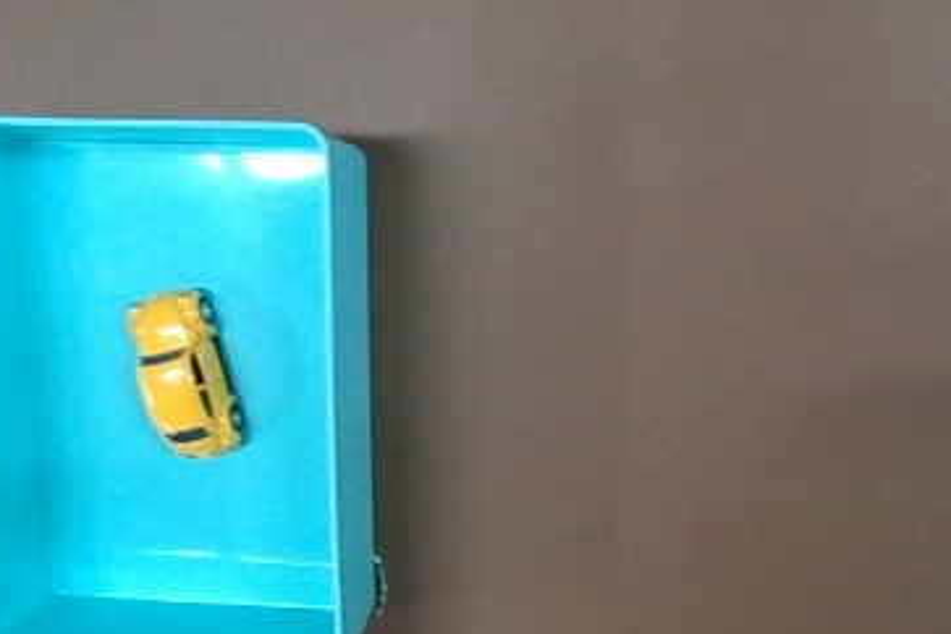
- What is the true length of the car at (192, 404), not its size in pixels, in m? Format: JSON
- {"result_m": 0.104}
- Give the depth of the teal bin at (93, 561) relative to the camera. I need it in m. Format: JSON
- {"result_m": 0.674}
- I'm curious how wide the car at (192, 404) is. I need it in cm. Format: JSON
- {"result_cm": 5.0}
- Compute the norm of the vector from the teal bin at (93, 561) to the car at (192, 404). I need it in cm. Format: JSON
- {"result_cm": 15.2}
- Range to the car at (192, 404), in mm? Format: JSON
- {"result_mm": 616}
